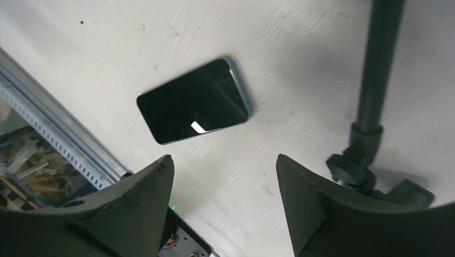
How big is the gap between the gripper tips and the phone at pixel [196, 105]?
A. 2.4 inches
B. 5.0 inches
C. 1.6 inches
D. 3.4 inches
B. 5.0 inches
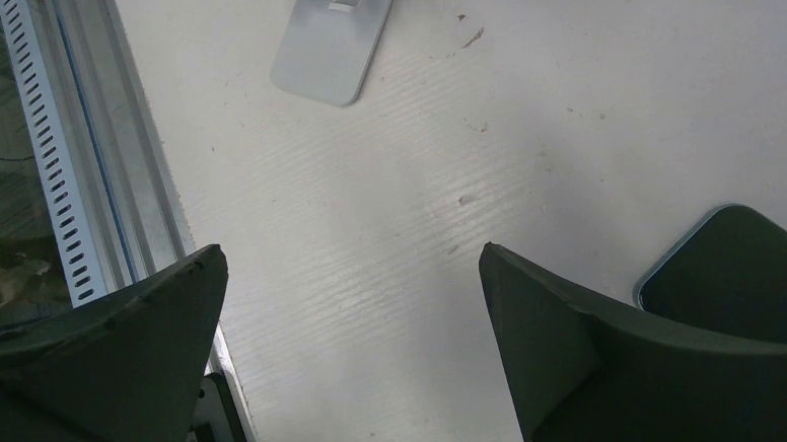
How big is the gap between the gripper tips and the phone at pixel [713, 287]?
A. 7.6 inches
B. 11.9 inches
C. 4.8 inches
D. 18.7 inches
A. 7.6 inches
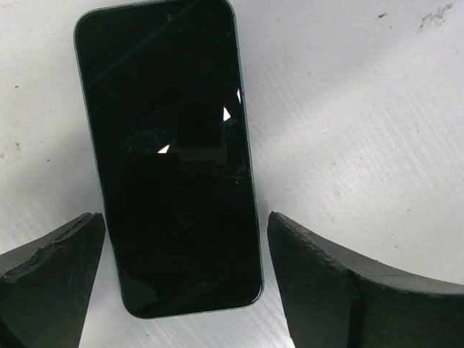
How big is the gap between the gripper tips and the phone at pixel [159, 51]?
A. 3.0 inches
B. 4.8 inches
A. 3.0 inches
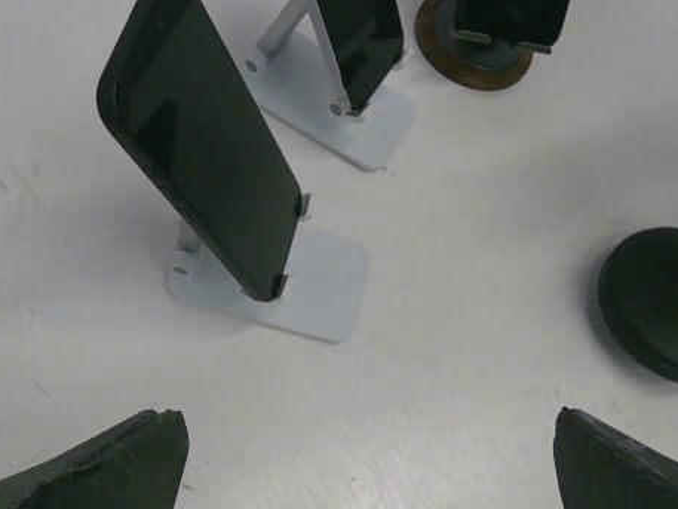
How big is the gap between the gripper tips and the white stand at pixel [318, 304]?
A. 9.2 inches
B. 18.9 inches
C. 38.8 inches
A. 9.2 inches
